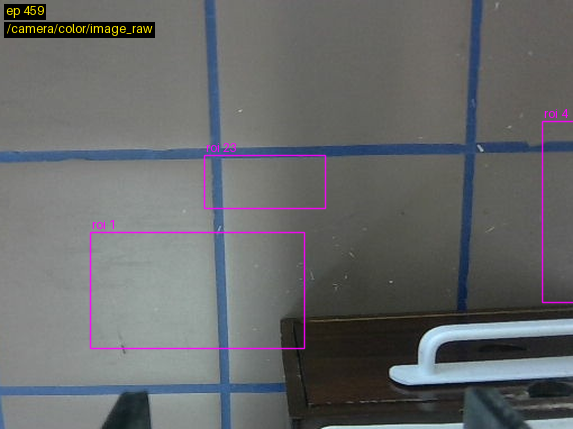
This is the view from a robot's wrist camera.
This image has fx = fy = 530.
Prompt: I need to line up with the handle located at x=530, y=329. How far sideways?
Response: 166 millimetres to the right

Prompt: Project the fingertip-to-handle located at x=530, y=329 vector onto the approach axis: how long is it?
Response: around 206 millimetres

